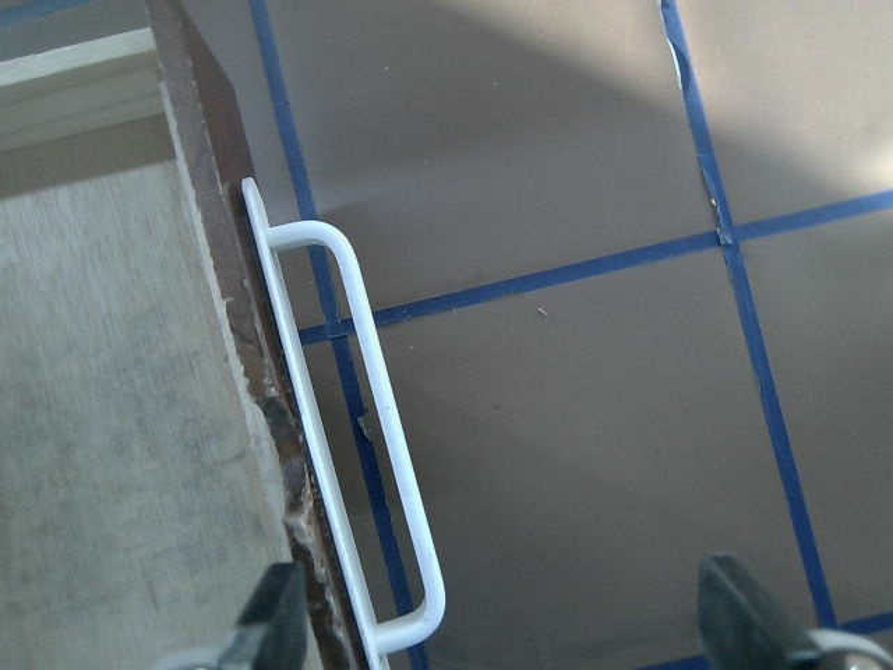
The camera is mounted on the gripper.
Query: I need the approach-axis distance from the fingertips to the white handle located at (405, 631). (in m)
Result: The white handle located at (405, 631): 0.076 m.
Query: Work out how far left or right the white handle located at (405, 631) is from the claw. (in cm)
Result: 2.9 cm to the left, more or less.
